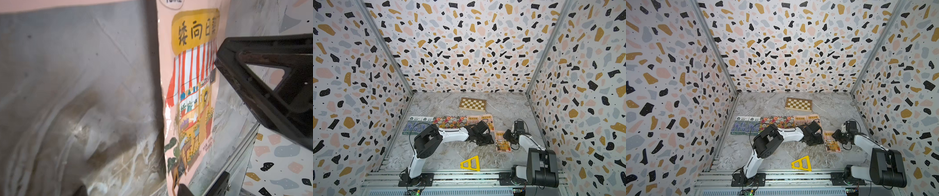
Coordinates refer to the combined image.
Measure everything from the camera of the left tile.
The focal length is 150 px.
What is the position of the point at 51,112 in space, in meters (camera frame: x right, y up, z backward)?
(-0.049, -0.007, -0.063)

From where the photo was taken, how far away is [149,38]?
0.317 feet

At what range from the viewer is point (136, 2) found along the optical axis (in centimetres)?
8.3

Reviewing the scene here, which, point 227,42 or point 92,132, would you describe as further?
point 227,42

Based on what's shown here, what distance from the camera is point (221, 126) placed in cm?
24.3

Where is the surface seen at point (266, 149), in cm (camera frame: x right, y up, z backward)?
(30.9, -14.2, -47.5)

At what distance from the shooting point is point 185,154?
0.16 meters

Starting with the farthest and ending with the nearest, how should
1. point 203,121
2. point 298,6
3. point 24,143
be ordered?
point 298,6
point 203,121
point 24,143

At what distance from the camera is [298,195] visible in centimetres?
46.0

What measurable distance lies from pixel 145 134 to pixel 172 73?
0.05 metres

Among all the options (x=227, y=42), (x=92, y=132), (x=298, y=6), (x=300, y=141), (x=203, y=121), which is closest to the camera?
(x=92, y=132)

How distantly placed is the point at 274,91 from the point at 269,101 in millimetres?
18

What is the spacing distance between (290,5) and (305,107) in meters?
0.36

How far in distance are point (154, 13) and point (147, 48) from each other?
1.9 cm

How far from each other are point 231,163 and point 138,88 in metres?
0.34

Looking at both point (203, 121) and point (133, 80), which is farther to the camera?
point (203, 121)

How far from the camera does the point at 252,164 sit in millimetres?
514

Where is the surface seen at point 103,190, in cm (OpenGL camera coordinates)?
(-3.8, -6.0, -9.6)

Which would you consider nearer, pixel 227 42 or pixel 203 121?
pixel 227 42

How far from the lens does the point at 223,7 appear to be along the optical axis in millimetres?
154

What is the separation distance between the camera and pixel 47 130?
62 millimetres

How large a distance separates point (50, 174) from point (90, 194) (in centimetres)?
3.3

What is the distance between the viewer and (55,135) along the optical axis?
6.6cm
